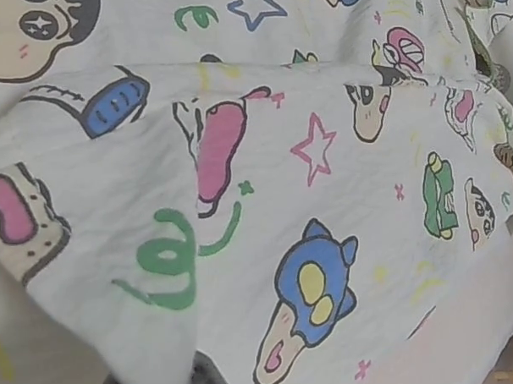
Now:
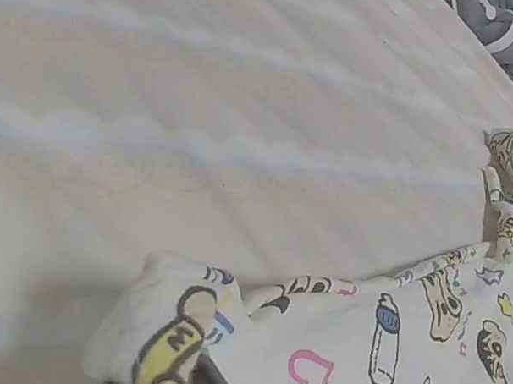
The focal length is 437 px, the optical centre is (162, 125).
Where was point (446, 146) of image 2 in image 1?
out of view
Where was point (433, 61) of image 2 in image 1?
out of view
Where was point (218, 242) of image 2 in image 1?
out of view
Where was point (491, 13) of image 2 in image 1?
out of view
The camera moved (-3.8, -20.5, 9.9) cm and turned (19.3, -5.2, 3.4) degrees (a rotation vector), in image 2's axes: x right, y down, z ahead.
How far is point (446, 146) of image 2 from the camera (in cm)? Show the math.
Same point in image 1: out of view, so can't triangulate
Depth ~ 32.9 cm
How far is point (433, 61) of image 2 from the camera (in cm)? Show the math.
Same point in image 1: out of view, so can't triangulate
Depth ~ 42.9 cm
